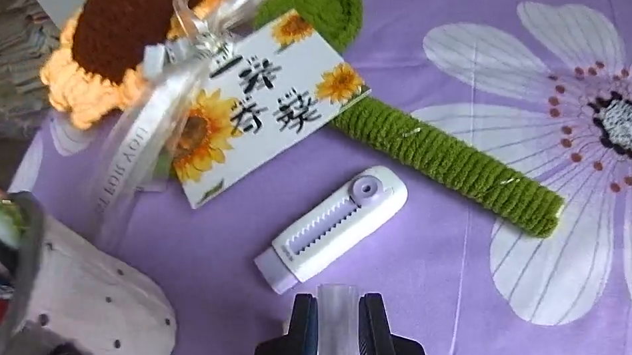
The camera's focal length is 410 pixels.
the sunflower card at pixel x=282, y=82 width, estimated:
105 mm
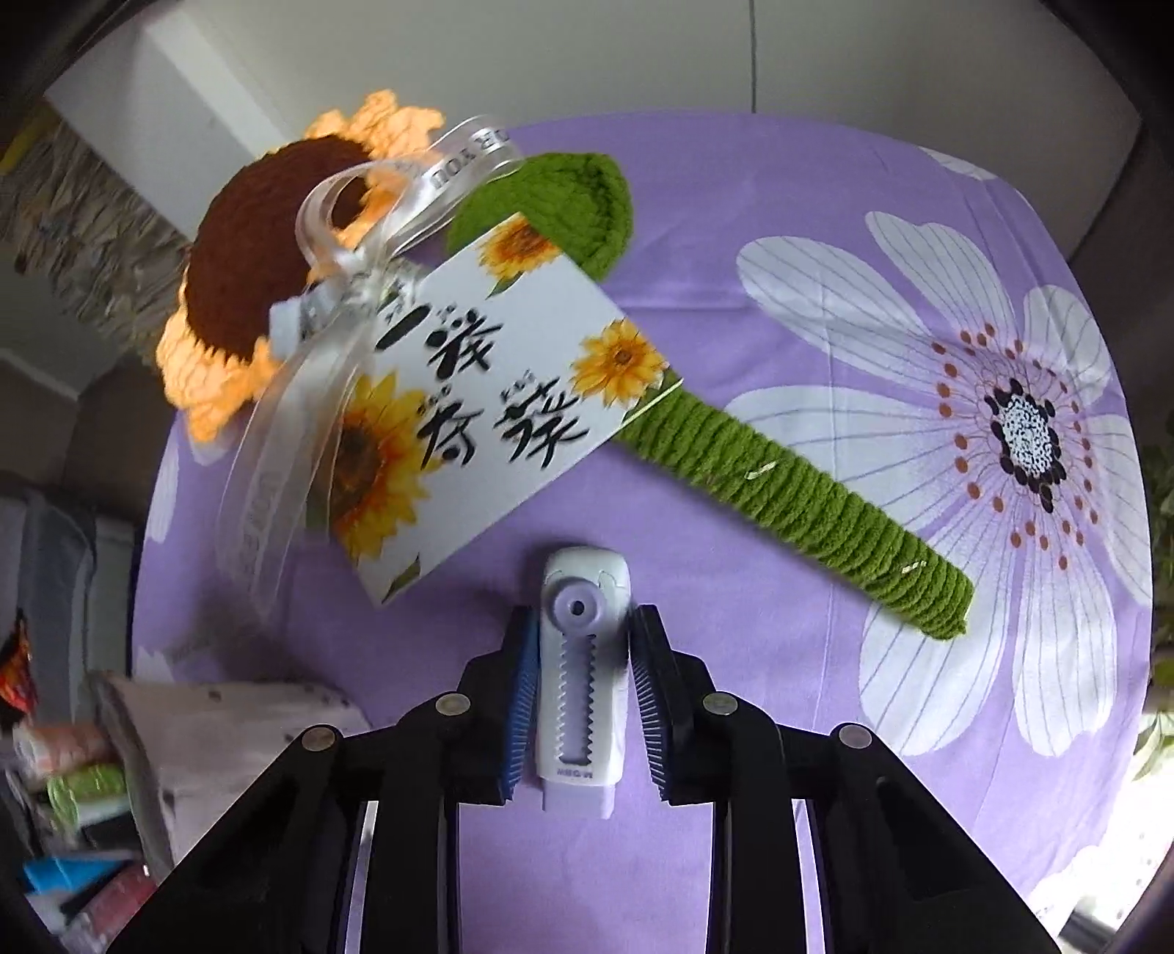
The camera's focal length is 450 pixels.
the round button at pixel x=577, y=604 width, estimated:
14 mm
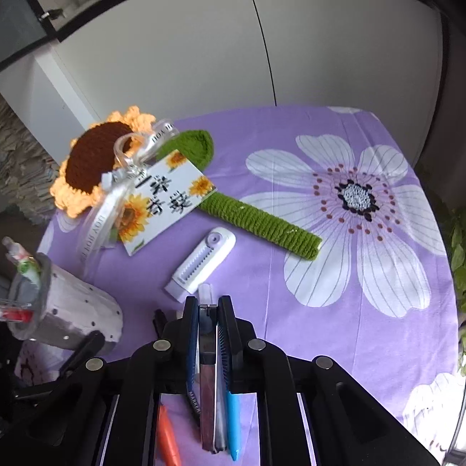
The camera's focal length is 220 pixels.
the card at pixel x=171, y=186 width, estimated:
105 mm
